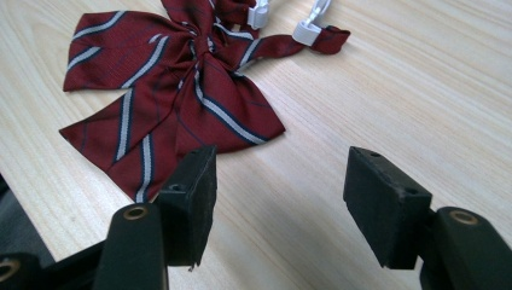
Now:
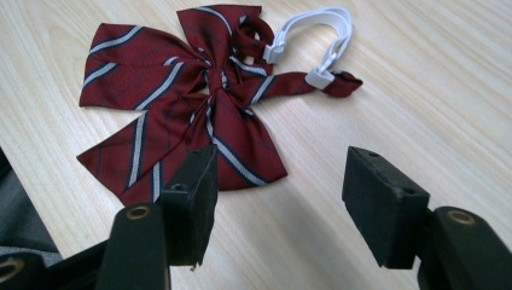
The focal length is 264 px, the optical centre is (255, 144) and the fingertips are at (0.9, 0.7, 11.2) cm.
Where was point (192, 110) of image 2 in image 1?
[180, 80]
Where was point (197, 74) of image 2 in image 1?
[183, 45]
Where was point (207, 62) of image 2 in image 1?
[191, 32]
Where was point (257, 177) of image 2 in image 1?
[254, 135]
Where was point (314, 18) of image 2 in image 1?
out of view
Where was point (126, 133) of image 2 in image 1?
[112, 109]
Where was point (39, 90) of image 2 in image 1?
[21, 82]
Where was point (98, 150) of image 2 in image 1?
[83, 125]
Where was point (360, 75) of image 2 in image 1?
[346, 29]
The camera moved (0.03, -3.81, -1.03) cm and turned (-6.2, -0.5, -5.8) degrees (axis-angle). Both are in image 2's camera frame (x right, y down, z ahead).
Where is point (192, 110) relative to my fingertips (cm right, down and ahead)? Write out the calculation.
In image 1: (180, 80)
Lens distortion: small
Corrected for the turn = (180, 80) rotated by (6.2, 0.5, 5.8) degrees = (188, 42)
Disparity in y = 42 − 110 = -68 px
Pixels from centre = 42 − 144 = -102 px
Depth = (focal length × move down − pixels from centre × move ahead) / disparity = (264 × (-3.81) − (-102) × (-1.03)) / (-68) = (-1005.84 − 105.06) / (-68) = -1110.9 / (-68) = 16.3 cm
Right of the camera = (x − centre x) × depth / focal length = (192 − 255) × 16.3 / 264 = -3.9 cm
Down from the camera = (y − centre y) × depth / focal length = (110 − 144) × 16.3 / 264 = -2.1 cm
From the fingertips = (right, down, depth) − fingertips = (-3.9, -2.1, 16.3) − (0.9, 0.7, 11.2) = (-4.8, -2.8, 5.1) cm
Between the fingers? no
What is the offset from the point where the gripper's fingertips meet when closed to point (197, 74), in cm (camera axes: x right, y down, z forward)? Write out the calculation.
In image 1: (183, 45)
Lens distortion: small
Corrected for the turn = (183, 45) rotated by (6.2, 0.5, 5.8) degrees = (194, 4)
Disparity in y = 4 − 74 = -70 px
Pixels from centre = 4 − 144 = -140 px
Depth = (focal length × move down − pixels from centre × move ahead) / disparity = (264 × (-3.81) − (-140) × (-1.03)) / (-70) = (-1005.84 − 144.2) / (-70) = -1150.04 / (-70) = 16.4 cm
Right of the camera = (x − centre x) × depth / focal length = (197 − 255) × 16.4 / 264 = -3.6 cm
Down from the camera = (y − centre y) × depth / focal length = (74 − 144) × 16.4 / 264 = -4.3 cm
From the fingertips = (right, down, depth) − fingertips = (-3.6, -4.3, 16.4) − (0.9, 0.7, 11.2) = (-4.5, -5.0, 5.2) cm
Between the fingers? no
